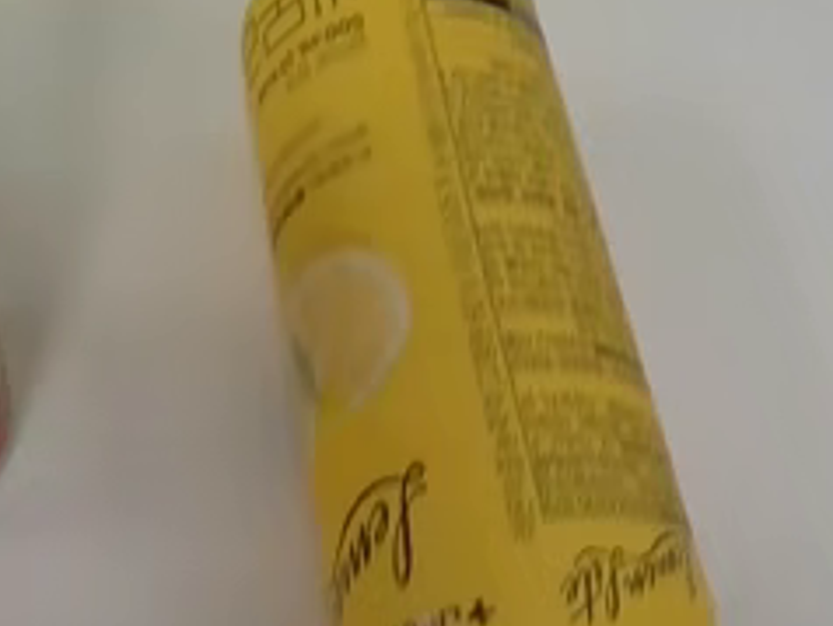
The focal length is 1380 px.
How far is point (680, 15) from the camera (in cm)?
36.2
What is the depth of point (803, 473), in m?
0.295
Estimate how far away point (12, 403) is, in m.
0.275
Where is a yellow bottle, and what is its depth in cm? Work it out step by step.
Pixel: (484, 386)
Opposite edges: (317, 501), (666, 446)
Apparent size = √((666 − 317)² + (501 − 446)²) = 353 px
Physical size ≈ 5.9 cm
Distance from the camera = focal length × physical size ÷ apparent size = 1380 × 5.9 ÷ 353 = 23.1 cm
